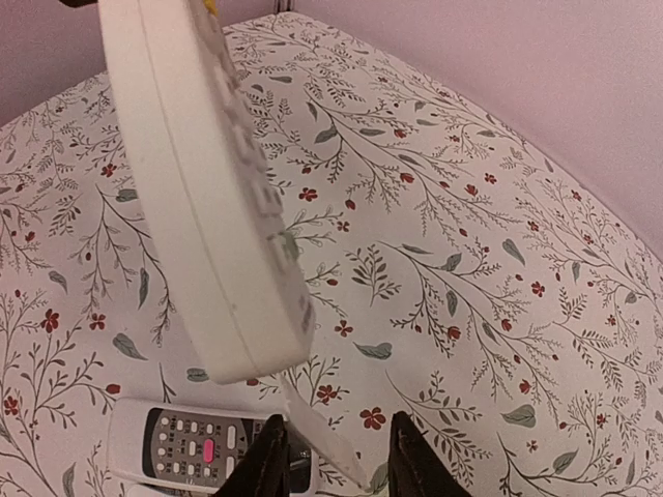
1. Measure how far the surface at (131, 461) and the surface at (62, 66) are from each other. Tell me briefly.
Roughly 53.1 centimeters.
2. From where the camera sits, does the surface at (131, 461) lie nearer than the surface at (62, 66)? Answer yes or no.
yes
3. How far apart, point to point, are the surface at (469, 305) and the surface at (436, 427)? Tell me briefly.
About 10.5 centimeters apart.
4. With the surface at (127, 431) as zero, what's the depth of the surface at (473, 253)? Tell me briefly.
Roughly 13.7 centimeters farther from the camera.
